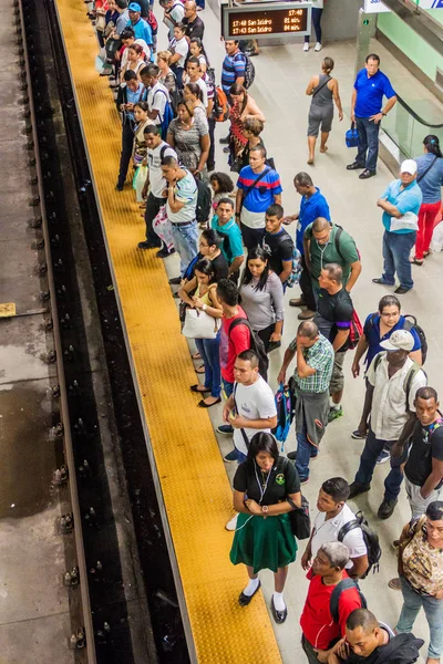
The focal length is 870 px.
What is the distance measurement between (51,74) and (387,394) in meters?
13.6

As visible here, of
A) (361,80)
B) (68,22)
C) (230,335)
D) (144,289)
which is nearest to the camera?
(230,335)

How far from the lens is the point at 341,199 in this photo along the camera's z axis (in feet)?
35.3

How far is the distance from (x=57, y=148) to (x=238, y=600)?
10.5 meters

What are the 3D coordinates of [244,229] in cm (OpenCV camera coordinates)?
(23, -102, 864)

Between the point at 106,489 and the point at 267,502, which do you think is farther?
the point at 106,489

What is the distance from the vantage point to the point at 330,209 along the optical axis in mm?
10547

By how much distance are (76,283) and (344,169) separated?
384 centimetres

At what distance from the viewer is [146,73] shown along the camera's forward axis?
9.68m

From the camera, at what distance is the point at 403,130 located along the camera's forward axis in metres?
11.2

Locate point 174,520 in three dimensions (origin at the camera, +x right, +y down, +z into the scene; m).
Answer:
(-0.37, 1.47, 6.77)

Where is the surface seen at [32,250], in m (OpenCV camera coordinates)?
(-2.28, -0.98, 10.48)

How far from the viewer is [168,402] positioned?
7867mm

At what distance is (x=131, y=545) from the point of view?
7.80m

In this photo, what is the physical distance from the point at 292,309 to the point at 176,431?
2065 millimetres

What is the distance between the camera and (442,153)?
9.91 m

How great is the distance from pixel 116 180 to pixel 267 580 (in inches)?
259

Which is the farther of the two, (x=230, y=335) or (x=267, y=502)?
(x=230, y=335)

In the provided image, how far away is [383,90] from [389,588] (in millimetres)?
6856

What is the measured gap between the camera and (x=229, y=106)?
11320mm

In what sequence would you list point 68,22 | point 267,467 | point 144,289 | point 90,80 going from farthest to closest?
point 68,22 > point 90,80 > point 144,289 > point 267,467

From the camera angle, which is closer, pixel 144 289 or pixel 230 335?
pixel 230 335

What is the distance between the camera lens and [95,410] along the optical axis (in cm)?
929
